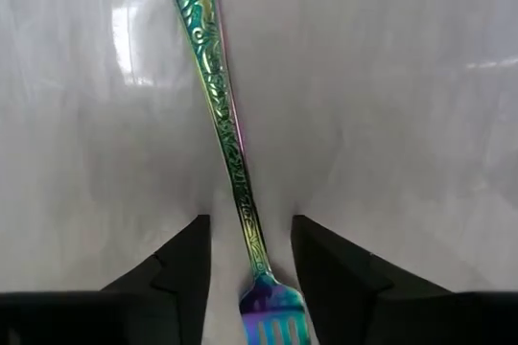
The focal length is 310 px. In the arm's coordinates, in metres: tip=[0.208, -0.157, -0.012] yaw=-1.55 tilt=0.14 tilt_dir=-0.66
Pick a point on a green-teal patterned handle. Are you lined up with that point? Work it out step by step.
Green-teal patterned handle: at (230, 144)
Going straight down, the gripper lands at: (252, 229)
Offset right in the picture ≈ -0.008 m
Offset up in the picture ≈ 0.031 m
Picture right, in the arm's axes = (cos(yaw), sin(yaw)) = (cos(-1.55), sin(-1.55)) = (0.021, -1.000)
Picture up, in the arm's axes = (-sin(yaw), cos(yaw)) = (1.000, 0.021)
Move = offset right × picture right + offset up × picture up = -0.008 × (0.021, -1.000) + 0.031 × (1.000, 0.021) = (0.031, 0.009) m
Goal = tip + move = (0.208, -0.157) + (0.031, 0.009) = (0.239, -0.148) m
Distance to move = √(0.031² + 0.009²) = 0.032 m
Lined up (within 0.02 m)? 0.032 ≥ 0.02, so no
